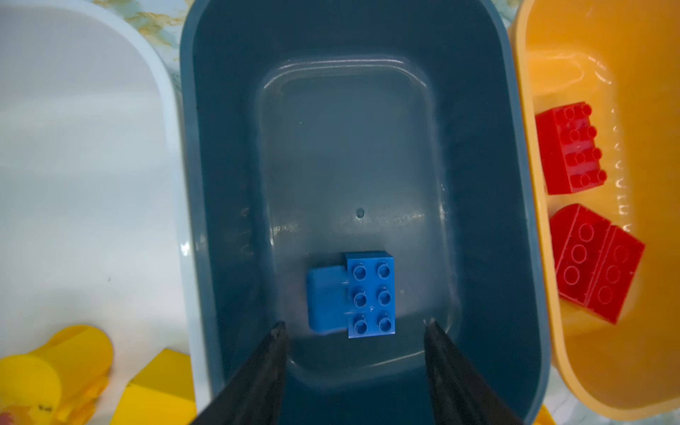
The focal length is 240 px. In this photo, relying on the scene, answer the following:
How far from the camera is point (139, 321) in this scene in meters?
0.154

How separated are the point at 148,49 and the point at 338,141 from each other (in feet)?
0.359

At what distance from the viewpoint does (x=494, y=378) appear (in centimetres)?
14.4

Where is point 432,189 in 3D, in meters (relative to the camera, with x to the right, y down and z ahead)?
(0.061, -0.006, 0.185)

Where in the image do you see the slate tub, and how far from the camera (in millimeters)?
(220, 184), 117 millimeters

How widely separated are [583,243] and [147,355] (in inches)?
12.33

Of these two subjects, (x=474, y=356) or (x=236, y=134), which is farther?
(x=474, y=356)

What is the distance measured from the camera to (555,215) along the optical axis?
0.190 m

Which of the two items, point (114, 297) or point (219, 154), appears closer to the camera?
point (219, 154)

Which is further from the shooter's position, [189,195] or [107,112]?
[107,112]

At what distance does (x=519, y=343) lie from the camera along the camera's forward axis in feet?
0.449

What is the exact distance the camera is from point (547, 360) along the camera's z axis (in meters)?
0.124

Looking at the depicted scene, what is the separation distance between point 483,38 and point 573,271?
0.553 feet

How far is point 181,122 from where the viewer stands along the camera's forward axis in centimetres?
10.5

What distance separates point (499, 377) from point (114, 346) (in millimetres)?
239

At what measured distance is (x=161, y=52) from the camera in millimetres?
164

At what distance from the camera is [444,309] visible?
182 mm

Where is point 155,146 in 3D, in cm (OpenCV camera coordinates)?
(-13.3, -3.2, 15.8)
